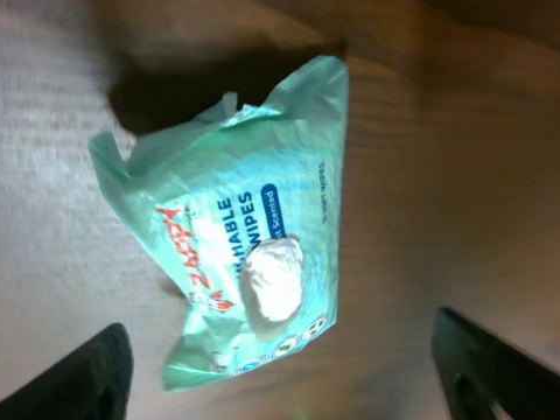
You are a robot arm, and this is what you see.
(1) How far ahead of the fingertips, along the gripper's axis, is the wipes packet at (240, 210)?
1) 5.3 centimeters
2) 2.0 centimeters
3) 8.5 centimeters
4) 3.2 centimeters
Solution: 2
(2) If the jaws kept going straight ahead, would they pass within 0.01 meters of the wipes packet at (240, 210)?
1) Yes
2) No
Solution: 2
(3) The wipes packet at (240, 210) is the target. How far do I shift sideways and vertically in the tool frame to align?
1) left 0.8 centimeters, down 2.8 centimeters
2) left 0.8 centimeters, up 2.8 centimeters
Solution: 2
